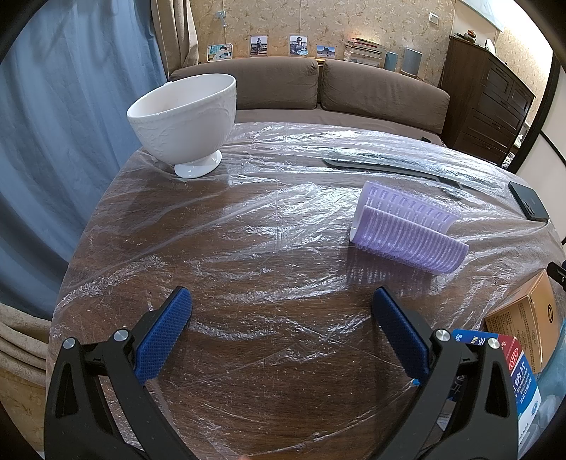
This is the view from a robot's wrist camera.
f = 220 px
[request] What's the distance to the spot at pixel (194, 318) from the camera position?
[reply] 0.101 metres
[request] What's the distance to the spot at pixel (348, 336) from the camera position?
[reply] 0.096 metres
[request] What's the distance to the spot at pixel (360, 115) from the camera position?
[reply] 1.140 metres
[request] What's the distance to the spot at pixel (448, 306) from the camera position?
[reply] 0.100 metres
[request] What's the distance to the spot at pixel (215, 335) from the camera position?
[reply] 0.096 metres
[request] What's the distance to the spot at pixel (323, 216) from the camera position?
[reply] 0.141 metres
